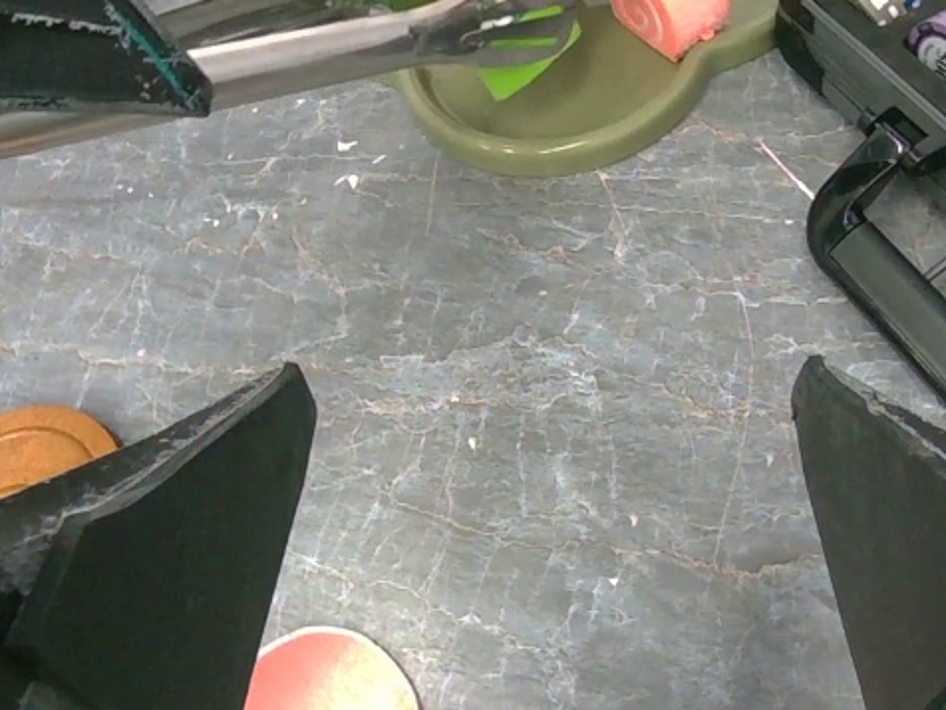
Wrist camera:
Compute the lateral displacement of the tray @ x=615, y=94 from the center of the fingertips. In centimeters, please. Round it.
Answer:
Measured left/right from the fingertips, the tray @ x=615, y=94 sits 3 cm right.
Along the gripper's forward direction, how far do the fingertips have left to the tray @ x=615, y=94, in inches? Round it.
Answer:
The remaining forward travel before the fingers are even with the tray @ x=615, y=94 is 10 in.
